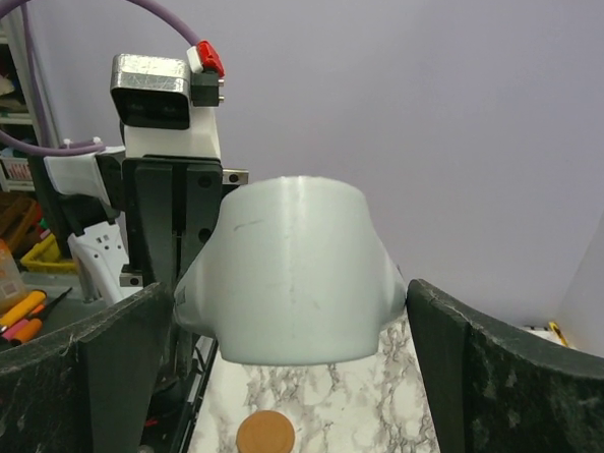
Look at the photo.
**Is the surface at (338,405) or the surface at (52,372) the nearer one? Answer in JSON.**
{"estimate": "surface at (52,372)"}

**Is the surface at (462,128) or the surface at (126,356) the nearer one? Answer in JSON.**
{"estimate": "surface at (126,356)"}

**Is the surface at (80,112) or the surface at (179,442) the nearer one? Answer in JSON.**
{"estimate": "surface at (179,442)"}

**distance camera the surface at (536,116)
Give it in inches. Answer in JSON.**
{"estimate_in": 26.9}

**How far apart are the surface at (126,356) and the surface at (179,442) in real space, point to point, in inches? Answer in JSON.**
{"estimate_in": 23.0}

**Calculate the distance from the surface at (338,405) to the surface at (52,372). Give it in inches. Answer in JSON.**
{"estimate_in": 26.0}

